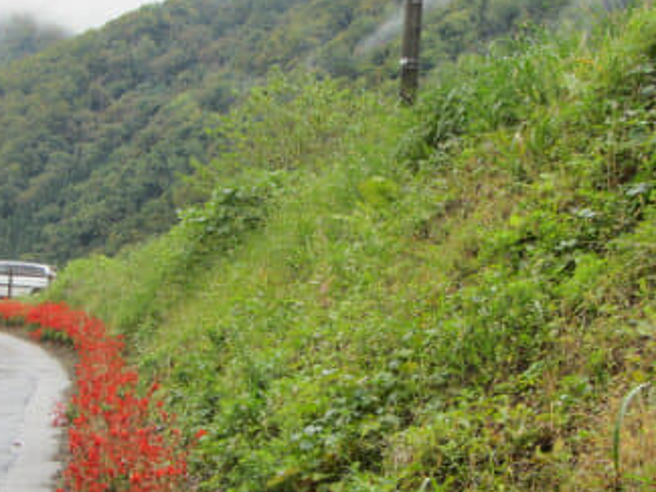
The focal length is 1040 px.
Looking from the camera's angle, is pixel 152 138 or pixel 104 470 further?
pixel 152 138

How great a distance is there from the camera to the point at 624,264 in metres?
5.10

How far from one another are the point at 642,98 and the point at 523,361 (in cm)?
245

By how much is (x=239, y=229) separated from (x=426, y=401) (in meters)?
10.1

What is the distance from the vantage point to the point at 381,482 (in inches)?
172

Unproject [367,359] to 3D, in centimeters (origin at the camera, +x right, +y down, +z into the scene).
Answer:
(23, 65, 600)

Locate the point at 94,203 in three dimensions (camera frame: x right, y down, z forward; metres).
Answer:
(-15.84, -2.88, 70.36)

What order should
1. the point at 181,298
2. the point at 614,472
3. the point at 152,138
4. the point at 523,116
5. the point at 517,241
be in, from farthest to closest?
the point at 152,138
the point at 181,298
the point at 523,116
the point at 517,241
the point at 614,472

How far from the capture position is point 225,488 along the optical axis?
219 inches

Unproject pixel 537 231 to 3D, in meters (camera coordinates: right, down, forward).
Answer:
(1.18, -0.07, 6.00)

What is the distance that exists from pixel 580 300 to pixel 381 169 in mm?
5251

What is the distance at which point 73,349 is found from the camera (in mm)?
21206

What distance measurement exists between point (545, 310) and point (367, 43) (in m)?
43.0

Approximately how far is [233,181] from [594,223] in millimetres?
11170

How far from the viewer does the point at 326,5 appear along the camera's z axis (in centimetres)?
6410

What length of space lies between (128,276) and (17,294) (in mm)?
31758

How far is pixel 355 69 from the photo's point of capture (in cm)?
2363

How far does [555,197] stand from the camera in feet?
20.5

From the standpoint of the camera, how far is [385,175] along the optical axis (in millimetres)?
9996

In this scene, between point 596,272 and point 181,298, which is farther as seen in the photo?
point 181,298

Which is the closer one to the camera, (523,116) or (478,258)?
(478,258)

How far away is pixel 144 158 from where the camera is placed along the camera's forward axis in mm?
66177

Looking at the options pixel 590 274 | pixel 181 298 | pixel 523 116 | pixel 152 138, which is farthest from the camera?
pixel 152 138
